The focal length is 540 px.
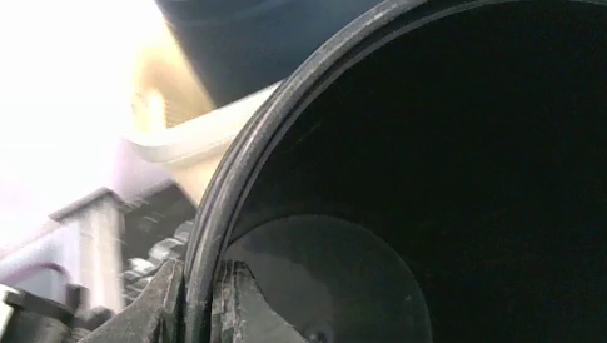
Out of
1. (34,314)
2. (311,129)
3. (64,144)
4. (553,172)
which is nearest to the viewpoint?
(311,129)

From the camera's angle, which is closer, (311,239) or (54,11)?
(311,239)

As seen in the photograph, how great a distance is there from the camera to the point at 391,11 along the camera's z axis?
0.488 ft

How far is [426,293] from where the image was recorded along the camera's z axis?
0.241m

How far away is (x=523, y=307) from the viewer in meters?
0.229

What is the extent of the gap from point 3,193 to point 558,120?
691 millimetres

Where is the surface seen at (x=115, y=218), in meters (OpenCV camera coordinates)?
(-0.252, 0.062, 0.698)

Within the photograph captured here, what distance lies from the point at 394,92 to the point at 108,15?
1.660 ft

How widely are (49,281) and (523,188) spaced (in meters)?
0.576

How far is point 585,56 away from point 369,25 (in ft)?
0.266

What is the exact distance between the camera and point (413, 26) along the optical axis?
6.13 inches

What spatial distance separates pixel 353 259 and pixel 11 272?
0.626 meters

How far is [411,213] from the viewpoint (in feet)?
0.760

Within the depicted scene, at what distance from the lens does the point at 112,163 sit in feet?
2.343

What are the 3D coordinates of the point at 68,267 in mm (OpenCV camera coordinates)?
(-299, 121, 650)

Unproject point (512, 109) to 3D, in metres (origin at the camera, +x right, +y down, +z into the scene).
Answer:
(0.072, -0.021, 0.201)

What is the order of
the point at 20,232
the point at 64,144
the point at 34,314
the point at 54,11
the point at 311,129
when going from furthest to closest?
1. the point at 20,232
2. the point at 64,144
3. the point at 54,11
4. the point at 34,314
5. the point at 311,129

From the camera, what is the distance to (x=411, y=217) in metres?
0.232

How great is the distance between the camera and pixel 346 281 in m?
0.228

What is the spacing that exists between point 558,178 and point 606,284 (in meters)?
0.044

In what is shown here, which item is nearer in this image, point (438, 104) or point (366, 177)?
point (438, 104)

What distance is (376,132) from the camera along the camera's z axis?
205 millimetres
